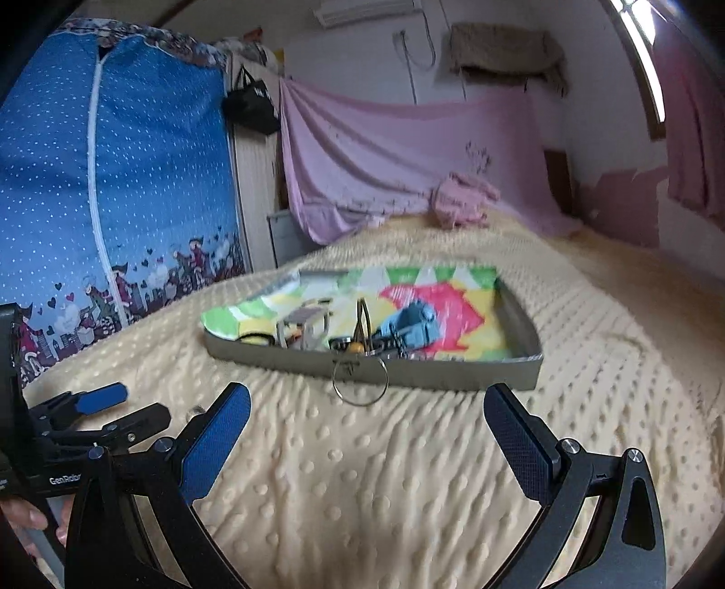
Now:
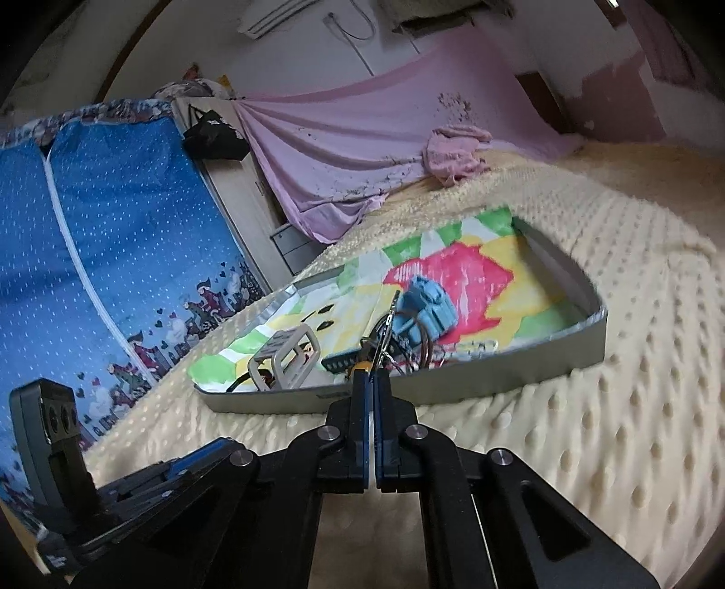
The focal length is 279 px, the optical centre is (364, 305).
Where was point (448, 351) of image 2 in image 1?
[429, 356]
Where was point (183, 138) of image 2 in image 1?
[225, 96]
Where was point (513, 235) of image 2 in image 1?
[493, 291]
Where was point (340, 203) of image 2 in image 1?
[342, 209]
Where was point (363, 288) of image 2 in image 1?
[360, 294]
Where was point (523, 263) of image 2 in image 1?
[494, 313]
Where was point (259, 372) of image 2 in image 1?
[286, 333]
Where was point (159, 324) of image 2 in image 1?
[145, 263]
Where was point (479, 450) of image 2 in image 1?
[444, 419]
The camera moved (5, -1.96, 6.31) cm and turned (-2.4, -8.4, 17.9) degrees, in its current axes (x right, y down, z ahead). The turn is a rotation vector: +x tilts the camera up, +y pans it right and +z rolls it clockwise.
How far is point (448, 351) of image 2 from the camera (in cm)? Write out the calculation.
Same point in image 1: (429, 356)
Lens distortion: small
Without the rotation = (429, 356) rotated by (2.4, 8.4, -17.9) degrees = (484, 317)
Shift in x = 484 - 448 = 36 px
Pixels from centre = 484 - 364 = 120 px
Depth = (focal length · move right - pixels from centre · move ahead) / shift = (279 · 5 - 120 · 6.31) / 36 = (1395 - 757.2) / 36 = 637.8 / 36 = 17.7 cm
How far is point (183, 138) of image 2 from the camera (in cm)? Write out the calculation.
Same point in image 1: (225, 96)
Lens distortion: too large to triangulate
Depth by eye ≈ 99.1 cm
